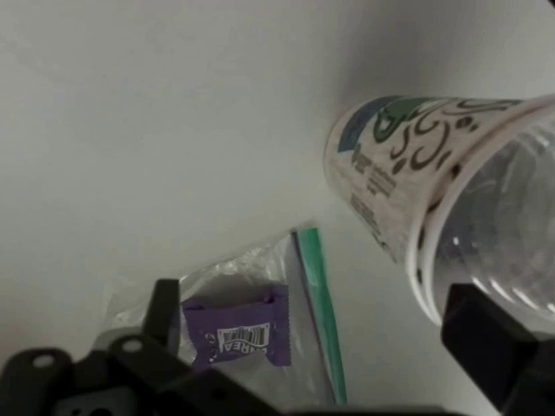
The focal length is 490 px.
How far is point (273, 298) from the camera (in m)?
0.287
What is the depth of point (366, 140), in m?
0.212
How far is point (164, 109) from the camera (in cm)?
23.6
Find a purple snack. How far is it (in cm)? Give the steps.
Position in the image: (233, 331)
Endpoints: (188, 329), (288, 325)
Size in pixels = √((288 − 188)² + (329 − 325)²) = 100 px
Real size ≈ 5.9 cm
Distance = focal length × real size / size in pixels = 490 × 5.9 / 100 = 28.9 cm
